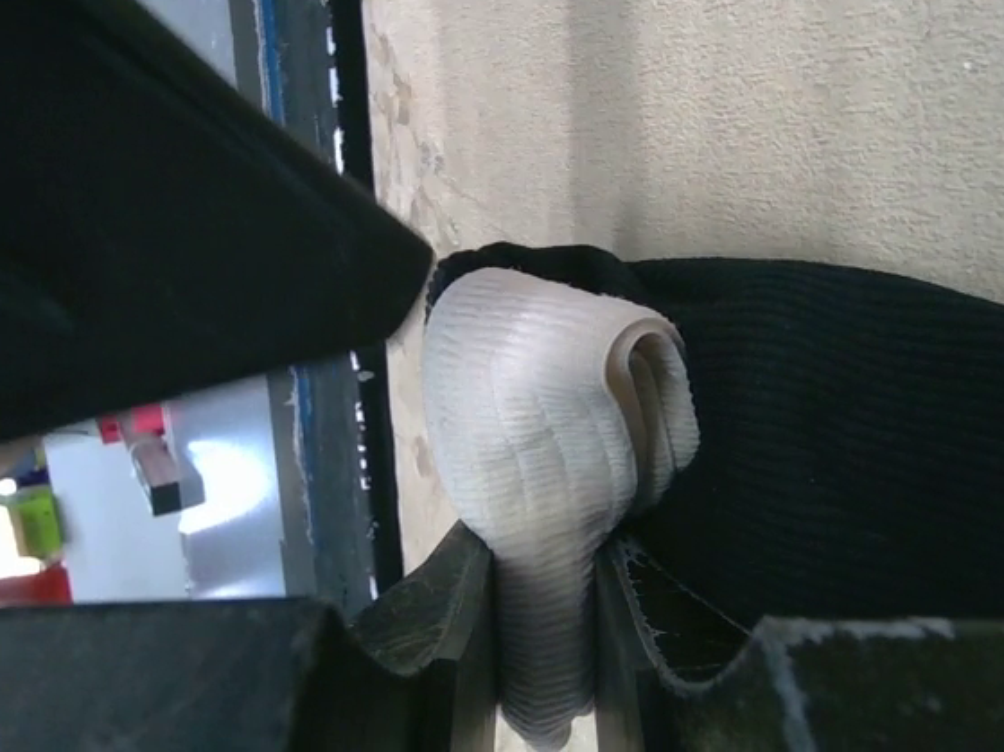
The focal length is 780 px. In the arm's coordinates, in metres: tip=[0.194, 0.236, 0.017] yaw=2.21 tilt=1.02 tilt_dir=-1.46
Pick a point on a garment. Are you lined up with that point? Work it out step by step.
Garment: at (977, 460)
Going straight down, the gripper lands at: (614, 499)
Offset right in the picture ≈ 0.070 m
Offset up in the picture ≈ 0.037 m
Picture right, in the arm's axes = (cos(yaw), sin(yaw)) = (cos(2.21), sin(2.21)) = (-0.597, 0.803)
Picture up, in the arm's axes = (-sin(yaw), cos(yaw)) = (-0.803, -0.597)
Move = offset right * picture right + offset up * picture up = 0.070 * (-0.597, 0.803) + 0.037 * (-0.803, -0.597) = (-0.072, 0.034) m
Goal = tip + move = (0.194, 0.236) + (-0.072, 0.034) = (0.122, 0.270) m
Length of the move = sqrt((-0.072)^2 + 0.034^2) = 0.080 m
Lined up (within 0.02 m)? 0.080 >= 0.02, so no
